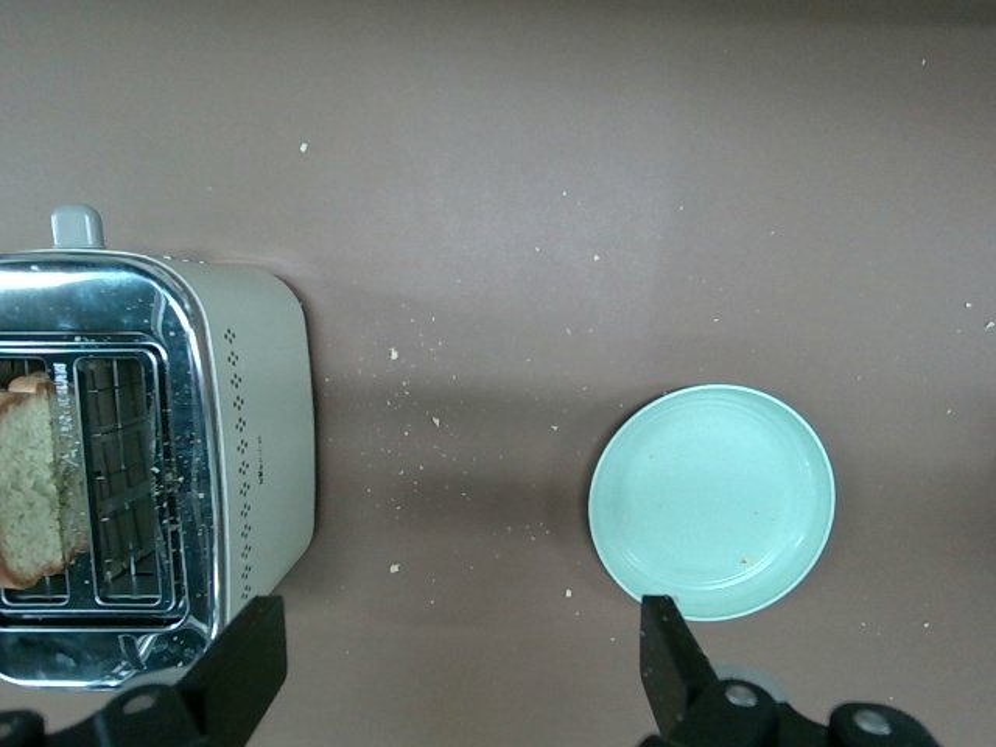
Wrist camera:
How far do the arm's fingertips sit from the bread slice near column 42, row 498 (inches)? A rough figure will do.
11 inches
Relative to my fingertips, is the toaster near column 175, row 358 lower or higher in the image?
higher
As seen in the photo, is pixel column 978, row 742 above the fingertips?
nope
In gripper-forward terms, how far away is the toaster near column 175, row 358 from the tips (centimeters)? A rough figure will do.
15 centimeters
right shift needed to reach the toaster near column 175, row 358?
nope
